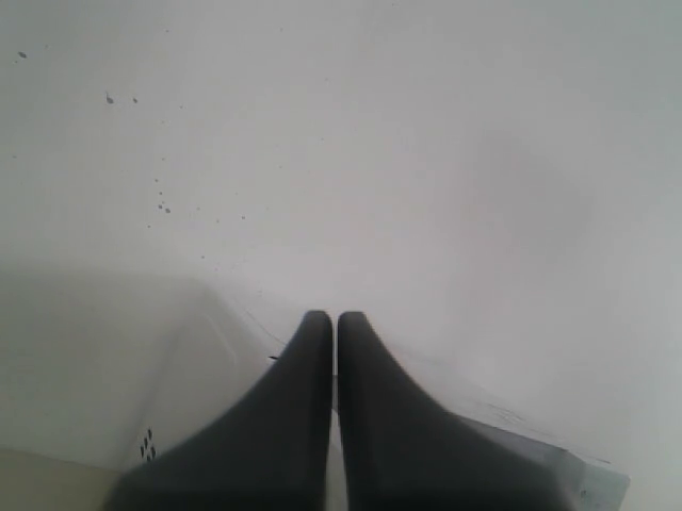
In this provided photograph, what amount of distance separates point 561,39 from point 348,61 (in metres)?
0.311

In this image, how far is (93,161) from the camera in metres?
0.568

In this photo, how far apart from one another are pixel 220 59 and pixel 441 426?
58.8 cm

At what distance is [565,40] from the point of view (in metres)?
0.730

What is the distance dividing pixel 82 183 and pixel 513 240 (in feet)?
1.841

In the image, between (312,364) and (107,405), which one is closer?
(312,364)

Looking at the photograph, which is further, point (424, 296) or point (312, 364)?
point (424, 296)

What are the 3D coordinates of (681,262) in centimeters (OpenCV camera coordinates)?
(55.7, 5.0, 86.3)

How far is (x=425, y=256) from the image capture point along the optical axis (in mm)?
716

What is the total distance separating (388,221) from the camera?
2.262ft

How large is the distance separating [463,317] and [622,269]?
28.4 centimetres

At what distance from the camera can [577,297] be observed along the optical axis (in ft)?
2.655

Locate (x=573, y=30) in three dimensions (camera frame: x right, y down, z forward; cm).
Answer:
(32.4, -27.8, 73.1)

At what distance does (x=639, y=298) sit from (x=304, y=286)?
21.98 inches

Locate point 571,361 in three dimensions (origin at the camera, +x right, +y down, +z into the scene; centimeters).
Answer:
(36.4, 20.3, 82.8)

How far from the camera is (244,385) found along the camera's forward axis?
1.317 feet

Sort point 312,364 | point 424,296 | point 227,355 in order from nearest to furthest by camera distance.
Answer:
1. point 312,364
2. point 227,355
3. point 424,296

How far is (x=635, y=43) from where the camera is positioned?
76.7cm

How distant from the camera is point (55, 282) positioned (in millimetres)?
571

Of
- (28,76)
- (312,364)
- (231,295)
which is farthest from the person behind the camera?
(231,295)

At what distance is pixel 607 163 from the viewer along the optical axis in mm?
786

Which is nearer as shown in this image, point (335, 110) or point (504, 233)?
point (335, 110)

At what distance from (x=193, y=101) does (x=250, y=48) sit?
90 millimetres
